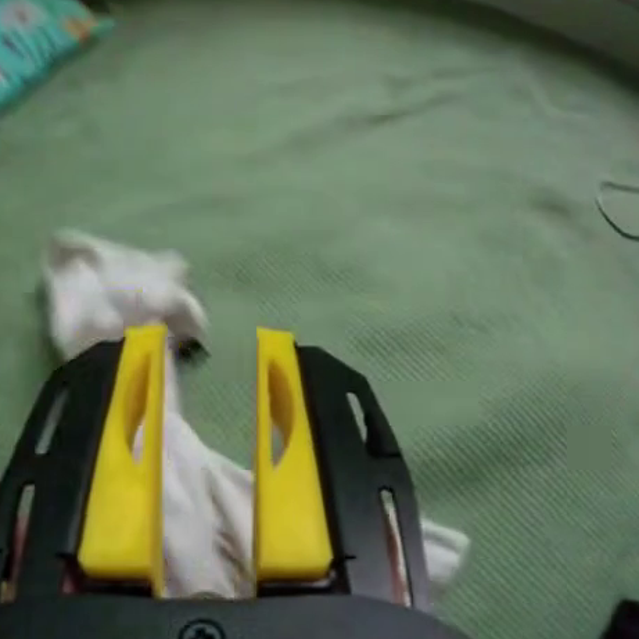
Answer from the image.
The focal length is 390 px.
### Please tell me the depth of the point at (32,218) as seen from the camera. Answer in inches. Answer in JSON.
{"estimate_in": 16.5}

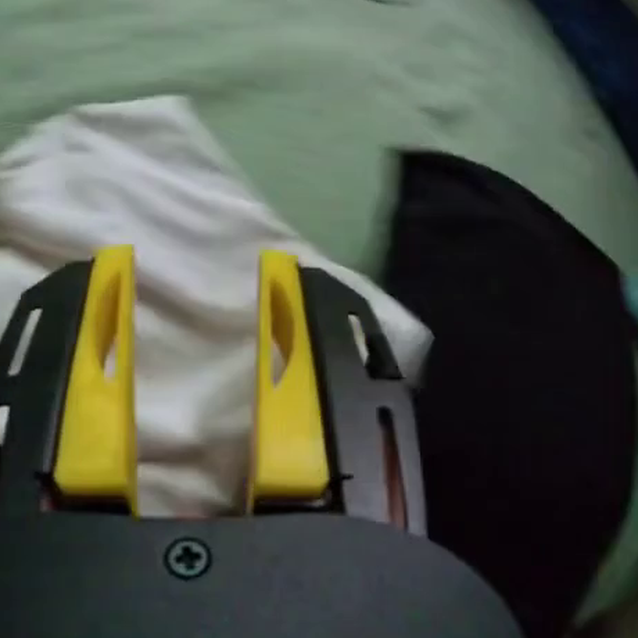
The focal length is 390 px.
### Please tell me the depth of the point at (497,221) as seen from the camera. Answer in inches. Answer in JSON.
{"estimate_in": 11.6}

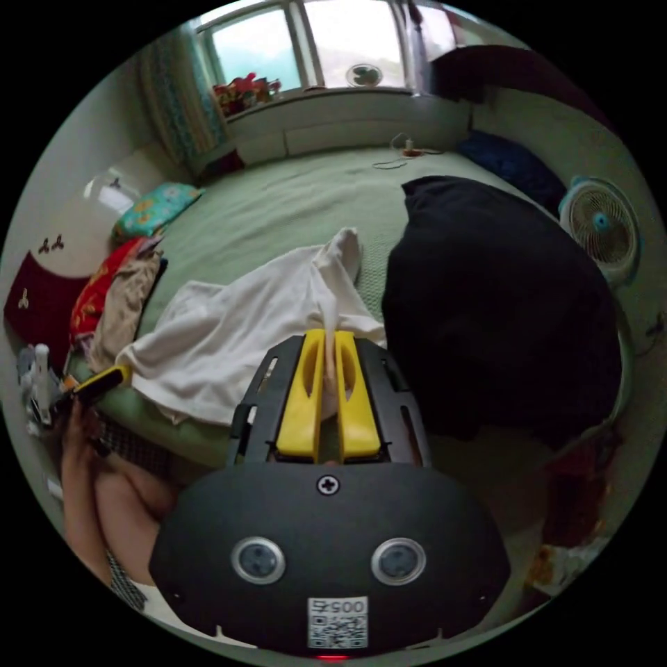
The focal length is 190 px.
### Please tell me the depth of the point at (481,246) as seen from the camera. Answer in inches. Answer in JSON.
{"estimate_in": 5.2}

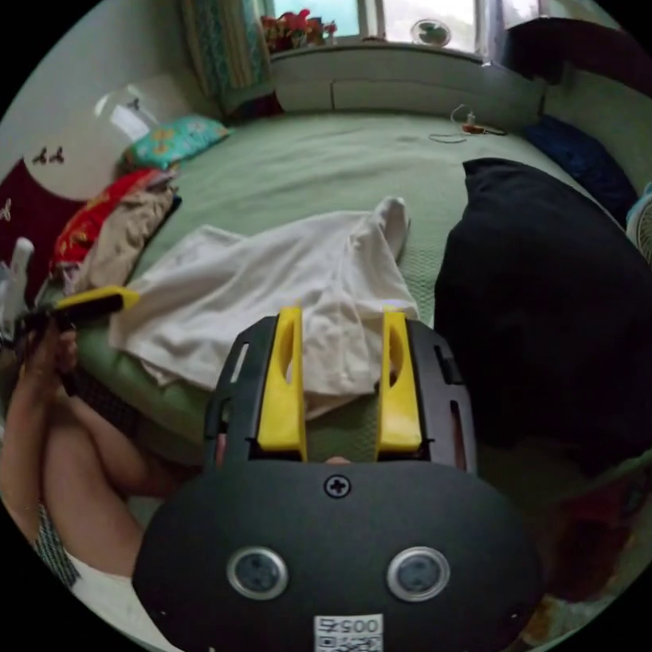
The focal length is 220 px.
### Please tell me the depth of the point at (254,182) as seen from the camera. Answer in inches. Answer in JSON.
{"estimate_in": 18.5}

